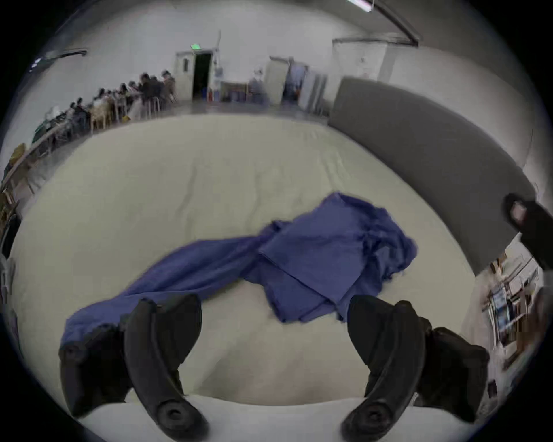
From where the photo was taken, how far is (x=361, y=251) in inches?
10.09

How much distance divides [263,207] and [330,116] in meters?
1.22

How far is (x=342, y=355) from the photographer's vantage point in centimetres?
16.3

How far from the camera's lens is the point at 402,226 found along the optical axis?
1.317 feet

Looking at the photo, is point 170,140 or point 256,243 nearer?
point 256,243

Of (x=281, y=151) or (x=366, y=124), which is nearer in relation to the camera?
(x=281, y=151)

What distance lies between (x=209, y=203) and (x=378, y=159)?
96.0 cm

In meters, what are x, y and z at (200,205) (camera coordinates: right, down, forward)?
(-0.154, -0.034, 0.307)

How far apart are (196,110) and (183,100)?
2.71 m

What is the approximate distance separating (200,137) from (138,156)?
0.26m

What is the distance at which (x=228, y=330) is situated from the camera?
0.17 metres

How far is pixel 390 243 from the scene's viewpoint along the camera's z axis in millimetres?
250

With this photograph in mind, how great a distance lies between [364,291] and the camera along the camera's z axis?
8.97 inches

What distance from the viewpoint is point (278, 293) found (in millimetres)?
205

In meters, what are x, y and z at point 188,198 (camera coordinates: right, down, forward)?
(-0.187, -0.050, 0.315)

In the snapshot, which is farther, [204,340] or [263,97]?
[263,97]

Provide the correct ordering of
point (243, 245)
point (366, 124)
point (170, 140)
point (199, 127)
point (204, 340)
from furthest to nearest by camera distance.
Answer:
point (366, 124) > point (199, 127) > point (170, 140) > point (243, 245) > point (204, 340)

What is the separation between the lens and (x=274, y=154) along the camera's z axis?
21.06 inches

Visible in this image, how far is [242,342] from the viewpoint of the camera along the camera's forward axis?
0.531 feet

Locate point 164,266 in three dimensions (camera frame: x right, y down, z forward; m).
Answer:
(-0.155, 0.062, 0.186)

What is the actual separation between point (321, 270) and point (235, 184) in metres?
0.27

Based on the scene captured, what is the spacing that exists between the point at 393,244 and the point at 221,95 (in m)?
6.63

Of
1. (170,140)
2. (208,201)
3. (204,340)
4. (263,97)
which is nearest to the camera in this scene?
(204,340)
